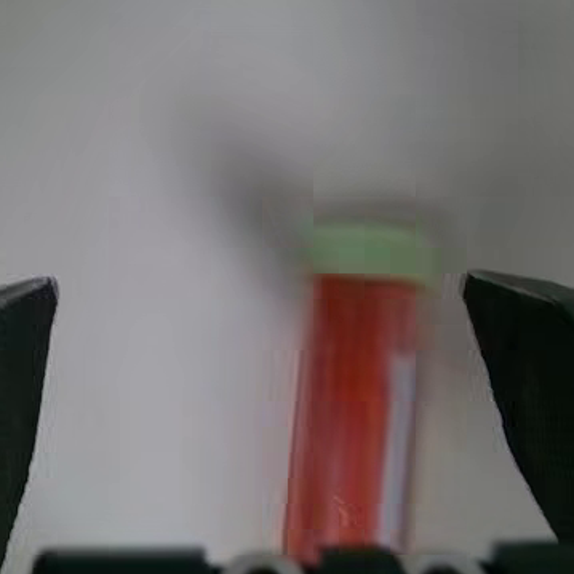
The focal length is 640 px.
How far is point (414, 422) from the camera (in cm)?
15.0
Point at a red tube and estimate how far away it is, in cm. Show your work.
Location: (352, 386)
Edge pixels: (298, 386), (415, 396)
Size in the image = √((415 - 298)² + (396 - 386)²) = 117 px
Real size ≈ 2.8 cm
Depth = focal length · real size / size in the image = 640 · 2.8 / 117 = 15.3 cm
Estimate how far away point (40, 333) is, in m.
0.094
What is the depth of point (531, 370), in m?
0.082
